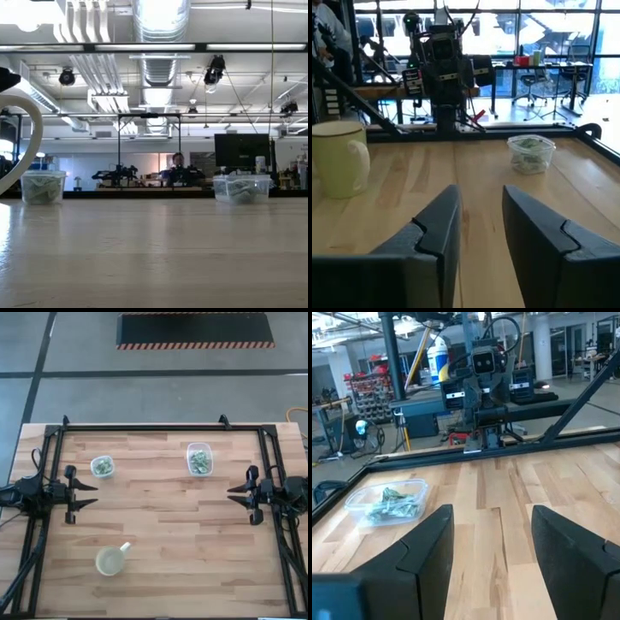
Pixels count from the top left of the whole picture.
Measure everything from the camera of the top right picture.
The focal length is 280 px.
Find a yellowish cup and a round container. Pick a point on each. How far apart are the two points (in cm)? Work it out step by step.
Yellowish cup: pixel (338, 158), depth ≈ 44.4 cm
Round container: pixel (531, 154), depth ≈ 53.9 cm
Gap in the image plane ≈ 33.1 cm
Depth gap = 53.9 − 44.4 = 9.5 cm
Distance = √(gap in the image plane² + depth gap²) = √(33.1² + 9.5²) = 34.4 cm
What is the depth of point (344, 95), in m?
0.736
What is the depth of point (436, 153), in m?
0.671
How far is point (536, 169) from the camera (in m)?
0.556
